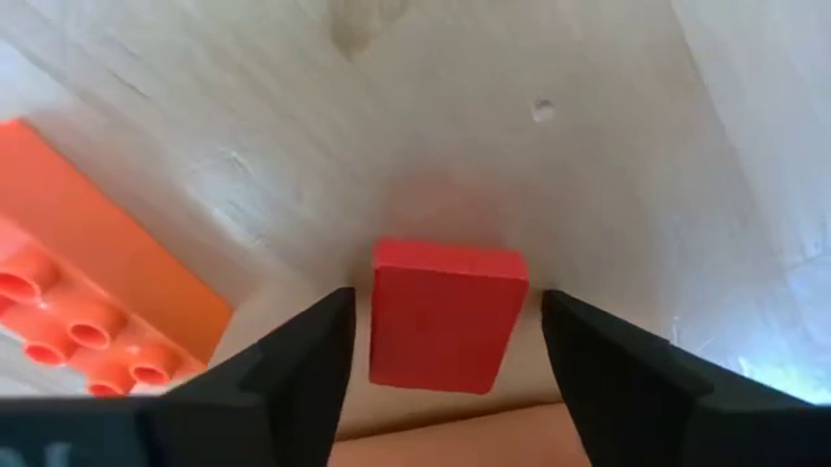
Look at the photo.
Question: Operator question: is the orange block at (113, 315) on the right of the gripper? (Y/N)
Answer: N

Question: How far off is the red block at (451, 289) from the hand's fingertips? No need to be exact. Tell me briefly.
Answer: The gap is 2 centimeters.

